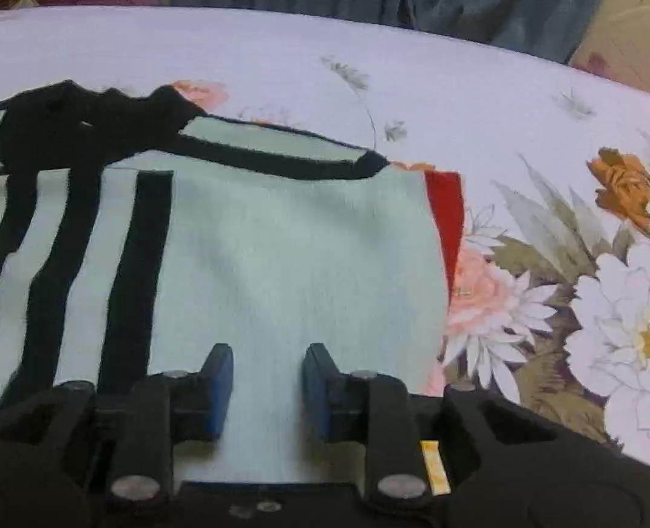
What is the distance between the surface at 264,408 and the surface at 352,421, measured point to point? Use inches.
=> approximately 2.5 in
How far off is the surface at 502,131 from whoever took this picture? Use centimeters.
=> approximately 31.7 cm
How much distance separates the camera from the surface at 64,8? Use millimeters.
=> approximately 448 mm
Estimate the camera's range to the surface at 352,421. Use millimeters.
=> approximately 96 mm
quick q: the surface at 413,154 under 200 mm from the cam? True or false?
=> false
